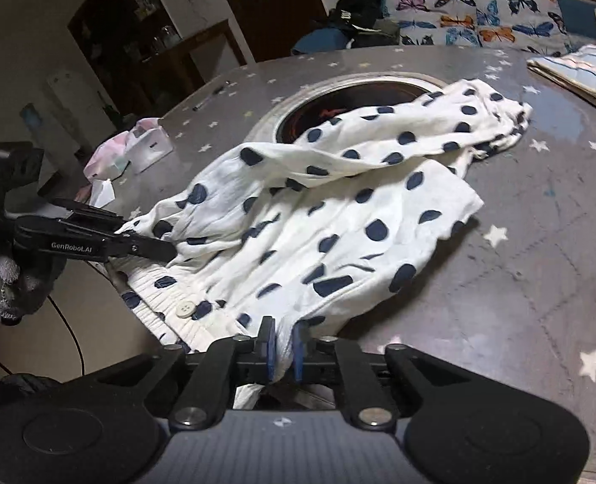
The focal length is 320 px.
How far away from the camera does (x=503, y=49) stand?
1.509ft

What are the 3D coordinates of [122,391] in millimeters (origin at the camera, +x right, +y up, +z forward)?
(-39, -34, 57)

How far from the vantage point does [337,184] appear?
279 mm

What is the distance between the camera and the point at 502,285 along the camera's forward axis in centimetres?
18.9

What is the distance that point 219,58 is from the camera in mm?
2744

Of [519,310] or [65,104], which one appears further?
[65,104]

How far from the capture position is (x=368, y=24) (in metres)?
1.439

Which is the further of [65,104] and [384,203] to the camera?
[65,104]

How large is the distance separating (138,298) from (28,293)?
11.2 cm

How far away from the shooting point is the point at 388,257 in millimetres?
200

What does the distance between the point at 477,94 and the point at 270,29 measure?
9.001 feet

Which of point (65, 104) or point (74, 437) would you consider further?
point (65, 104)

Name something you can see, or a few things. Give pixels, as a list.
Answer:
- pale button [185,309]

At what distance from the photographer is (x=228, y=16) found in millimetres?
2302

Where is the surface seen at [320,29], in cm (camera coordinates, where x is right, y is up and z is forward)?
(14.4, 118.8, 147.5)

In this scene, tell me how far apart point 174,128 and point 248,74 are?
0.265m

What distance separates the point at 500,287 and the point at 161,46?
3343 mm

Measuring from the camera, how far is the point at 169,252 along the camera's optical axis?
0.258m
